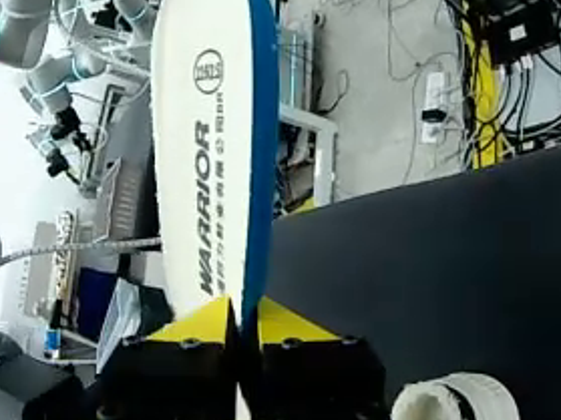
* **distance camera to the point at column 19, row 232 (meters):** 3.689
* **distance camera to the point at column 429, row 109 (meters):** 1.275
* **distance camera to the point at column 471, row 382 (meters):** 0.228
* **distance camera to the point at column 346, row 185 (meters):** 1.611
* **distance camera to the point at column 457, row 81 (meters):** 1.183
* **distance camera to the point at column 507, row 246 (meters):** 0.248
